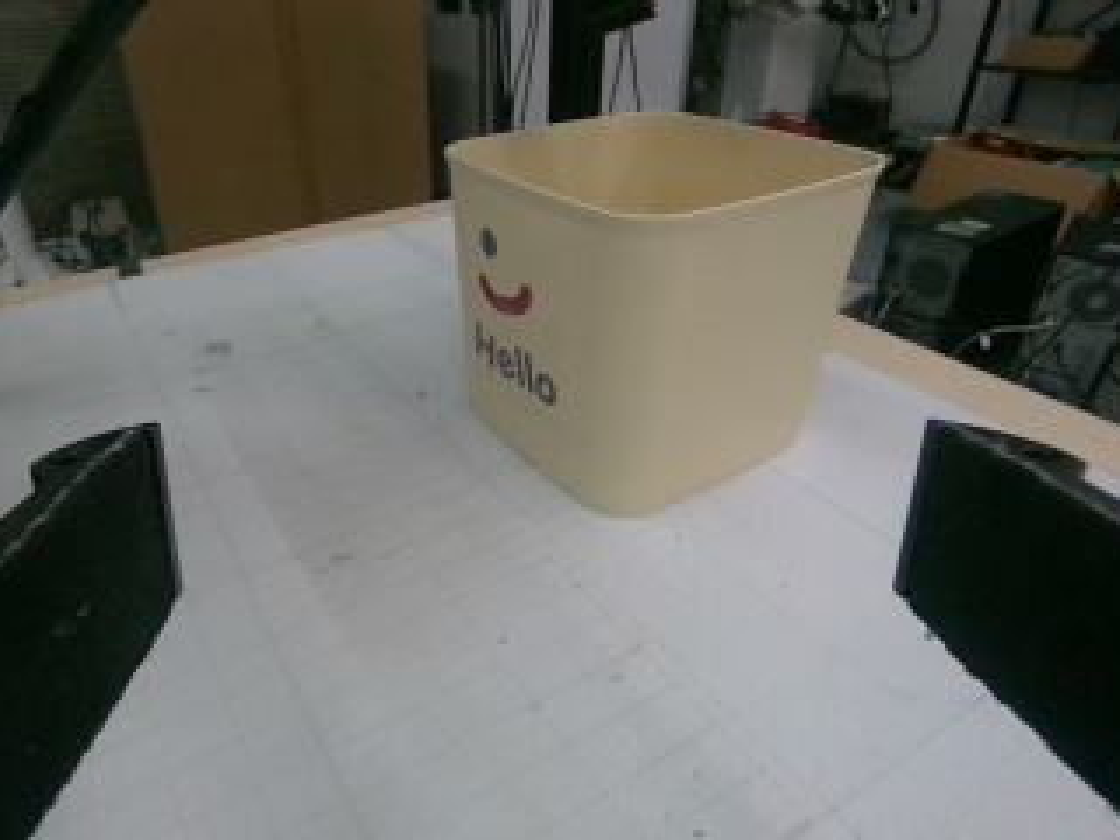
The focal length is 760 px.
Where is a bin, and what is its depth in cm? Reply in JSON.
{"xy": [659, 229], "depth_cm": 27.3}
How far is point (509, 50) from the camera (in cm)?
151.5
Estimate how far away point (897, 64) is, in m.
3.15
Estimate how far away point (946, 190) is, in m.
2.45
